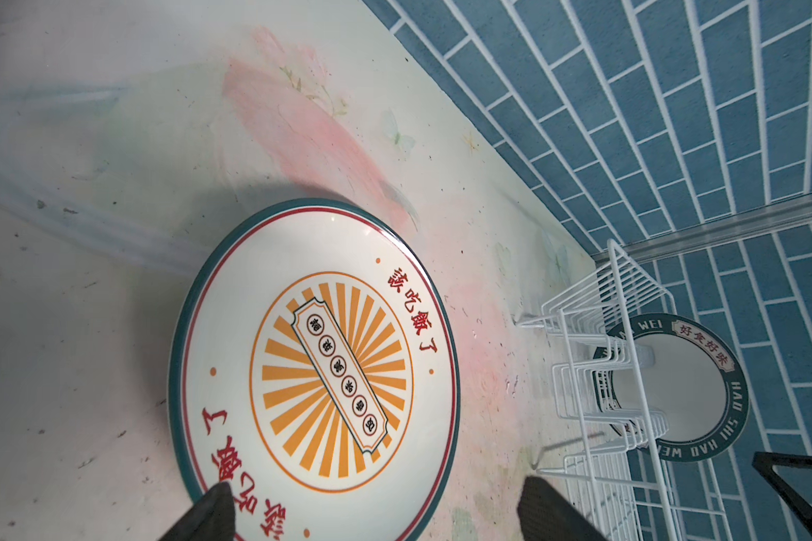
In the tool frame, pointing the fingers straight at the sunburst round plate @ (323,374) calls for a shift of 31 mm left and 50 mm down.
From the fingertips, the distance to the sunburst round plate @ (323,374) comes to 125 mm.
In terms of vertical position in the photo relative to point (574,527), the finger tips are further up.
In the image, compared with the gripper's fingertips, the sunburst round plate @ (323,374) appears higher.
